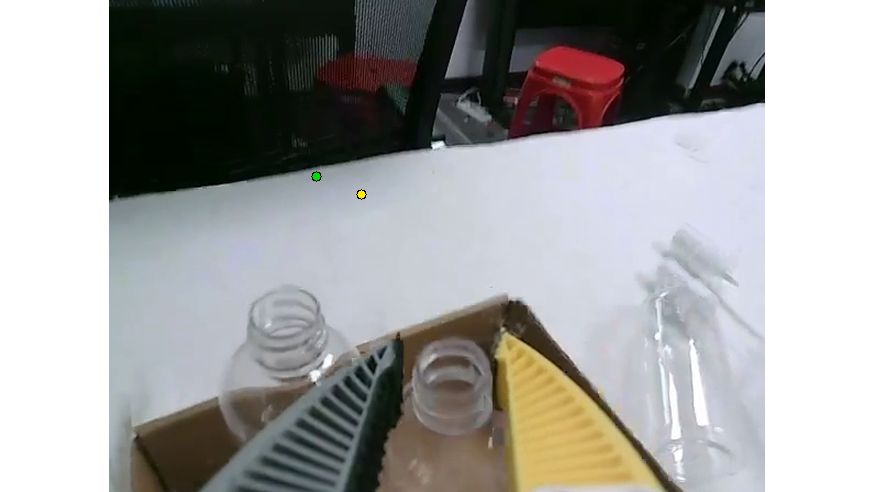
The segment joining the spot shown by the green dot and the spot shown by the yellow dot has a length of 0.036 metres.
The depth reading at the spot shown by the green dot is 0.348 metres.
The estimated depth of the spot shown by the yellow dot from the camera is 0.340 metres.
